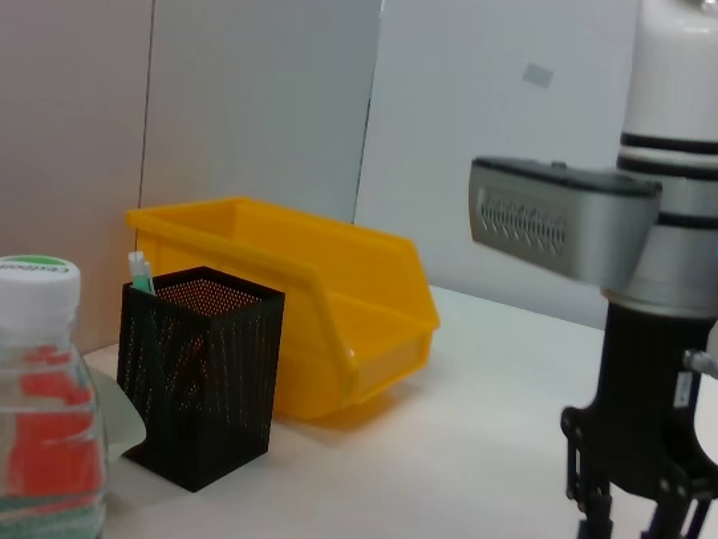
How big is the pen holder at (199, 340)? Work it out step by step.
Actual size ~ 14.1 cm
Edges: (186, 488), (206, 269)
Size in the image = sqrt((206 - 186)**2 + (488 - 269)**2) = 220 px
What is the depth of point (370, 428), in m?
0.59
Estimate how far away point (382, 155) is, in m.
1.02
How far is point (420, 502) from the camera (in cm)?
49.8
